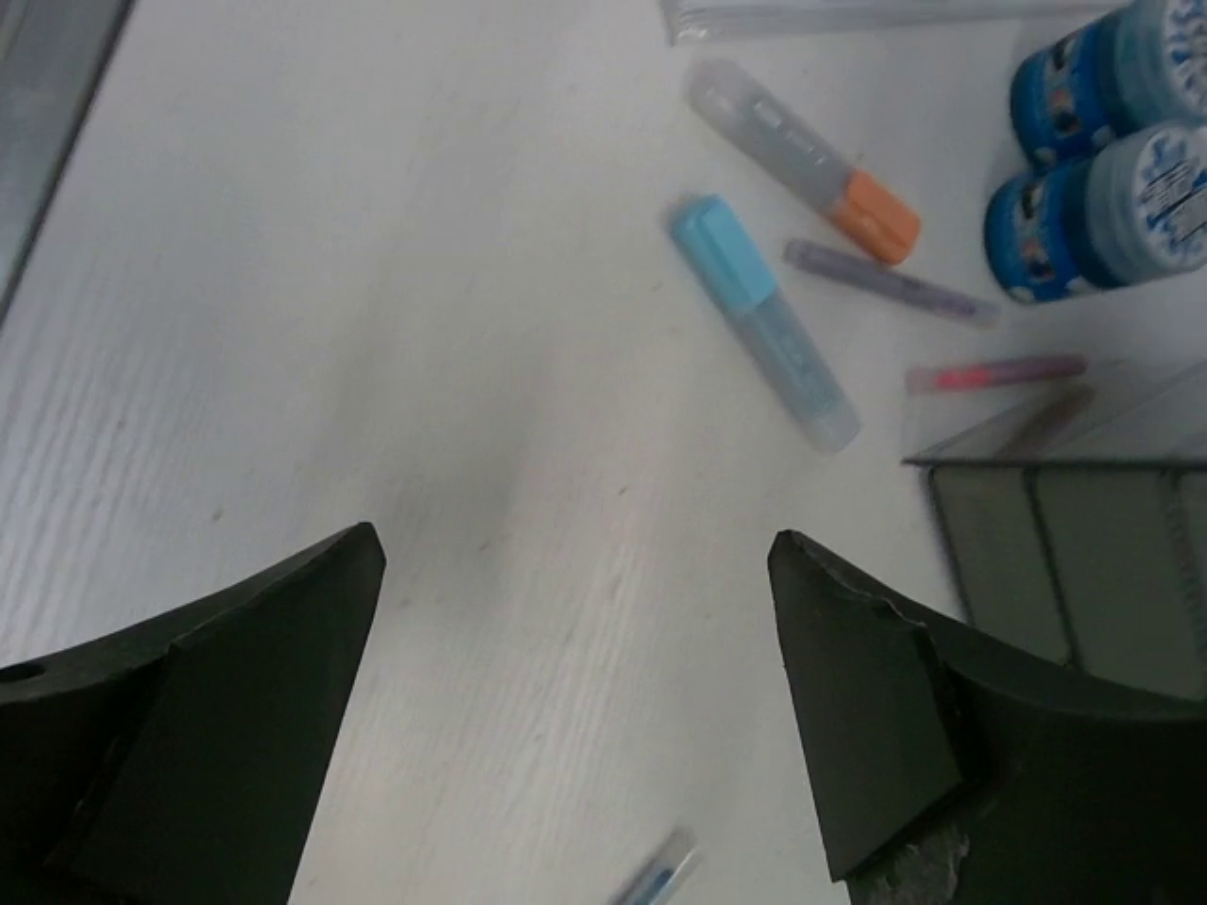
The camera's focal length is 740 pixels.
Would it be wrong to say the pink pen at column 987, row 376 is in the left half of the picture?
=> yes
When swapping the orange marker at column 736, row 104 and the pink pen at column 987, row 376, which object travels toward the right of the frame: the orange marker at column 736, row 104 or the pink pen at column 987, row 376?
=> the orange marker
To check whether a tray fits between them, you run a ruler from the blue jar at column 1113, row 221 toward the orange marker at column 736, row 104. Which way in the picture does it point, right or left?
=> left
